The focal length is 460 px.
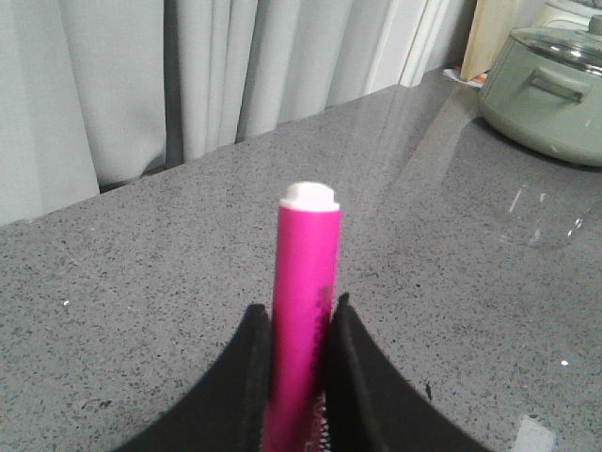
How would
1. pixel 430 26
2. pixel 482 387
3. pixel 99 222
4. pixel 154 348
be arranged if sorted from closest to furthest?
1. pixel 154 348
2. pixel 482 387
3. pixel 99 222
4. pixel 430 26

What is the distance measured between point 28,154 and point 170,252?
118 mm

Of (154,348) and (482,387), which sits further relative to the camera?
(482,387)

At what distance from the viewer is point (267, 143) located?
1.758 feet

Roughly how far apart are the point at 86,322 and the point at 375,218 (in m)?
0.275

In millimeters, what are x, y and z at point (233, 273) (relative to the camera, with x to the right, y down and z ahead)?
(-51, 50, 350)

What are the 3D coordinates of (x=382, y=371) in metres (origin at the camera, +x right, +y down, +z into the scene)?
(0.014, 0.029, 0.083)

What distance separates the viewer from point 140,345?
0.283 meters

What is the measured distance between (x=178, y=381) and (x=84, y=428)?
52 mm

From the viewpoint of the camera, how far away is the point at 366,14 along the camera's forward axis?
676 millimetres

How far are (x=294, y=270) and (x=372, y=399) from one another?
0.034 m

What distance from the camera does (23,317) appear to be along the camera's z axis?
280mm

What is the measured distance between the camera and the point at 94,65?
38.8 cm

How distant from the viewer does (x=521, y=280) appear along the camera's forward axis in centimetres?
42.9

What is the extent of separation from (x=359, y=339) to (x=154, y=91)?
0.408 m

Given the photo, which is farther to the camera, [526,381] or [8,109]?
[526,381]

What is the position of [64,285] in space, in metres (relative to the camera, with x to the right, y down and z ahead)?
(-0.155, 0.051, 0.306)

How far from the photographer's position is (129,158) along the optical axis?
18.31 inches

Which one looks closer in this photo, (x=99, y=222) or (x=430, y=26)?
(x=99, y=222)

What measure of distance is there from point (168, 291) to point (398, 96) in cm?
58.3

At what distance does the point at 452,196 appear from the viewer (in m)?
0.536

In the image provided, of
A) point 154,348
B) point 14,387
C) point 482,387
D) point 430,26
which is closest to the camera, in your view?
point 14,387

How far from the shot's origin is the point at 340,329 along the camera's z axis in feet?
0.321
